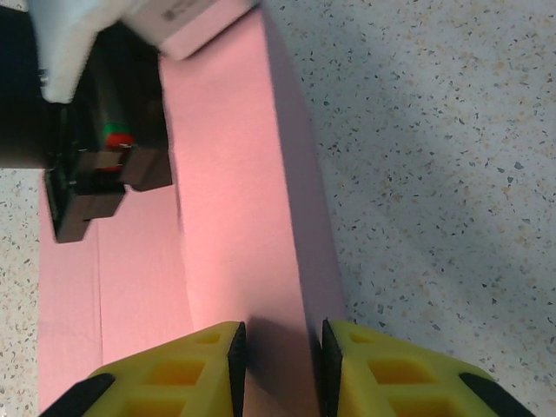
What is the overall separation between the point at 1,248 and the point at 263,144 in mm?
223

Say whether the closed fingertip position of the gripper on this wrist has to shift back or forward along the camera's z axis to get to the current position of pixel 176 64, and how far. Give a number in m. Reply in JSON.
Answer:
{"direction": "forward", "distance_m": 0.021}

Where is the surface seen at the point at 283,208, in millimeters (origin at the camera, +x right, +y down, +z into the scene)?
(1, -1, 94)

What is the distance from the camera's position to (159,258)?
0.203 m

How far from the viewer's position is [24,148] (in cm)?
11.4

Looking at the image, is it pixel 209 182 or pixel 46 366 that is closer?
pixel 209 182

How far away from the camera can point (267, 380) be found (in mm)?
90

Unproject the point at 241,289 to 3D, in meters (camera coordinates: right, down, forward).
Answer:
(-0.011, 0.022, 0.096)

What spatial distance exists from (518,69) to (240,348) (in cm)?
21.2

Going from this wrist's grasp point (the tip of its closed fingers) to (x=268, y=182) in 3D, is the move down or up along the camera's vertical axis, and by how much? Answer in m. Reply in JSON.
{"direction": "up", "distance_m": 0.043}

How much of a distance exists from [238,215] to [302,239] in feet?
0.067

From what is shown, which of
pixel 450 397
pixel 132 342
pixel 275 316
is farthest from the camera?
pixel 132 342

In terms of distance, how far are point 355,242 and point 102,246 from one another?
154 millimetres

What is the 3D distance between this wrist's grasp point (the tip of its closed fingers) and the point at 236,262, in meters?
0.025

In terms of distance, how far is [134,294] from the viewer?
0.202 metres

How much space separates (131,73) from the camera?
11.9cm

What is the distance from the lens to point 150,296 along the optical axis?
0.657 ft

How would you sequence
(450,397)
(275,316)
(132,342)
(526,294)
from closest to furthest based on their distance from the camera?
(450,397) → (275,316) → (526,294) → (132,342)

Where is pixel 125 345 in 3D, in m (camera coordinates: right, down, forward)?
(-0.090, 0.078, 0.198)

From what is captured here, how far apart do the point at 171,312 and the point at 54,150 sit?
11.2 centimetres

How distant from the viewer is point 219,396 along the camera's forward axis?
0.059 metres

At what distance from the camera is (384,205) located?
7.37 inches

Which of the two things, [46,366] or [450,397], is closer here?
[450,397]

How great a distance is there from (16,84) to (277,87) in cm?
8.1

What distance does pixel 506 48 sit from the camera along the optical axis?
7.59 inches

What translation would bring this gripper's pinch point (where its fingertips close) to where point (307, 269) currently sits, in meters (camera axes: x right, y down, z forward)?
(0.007, -0.018, 0.006)
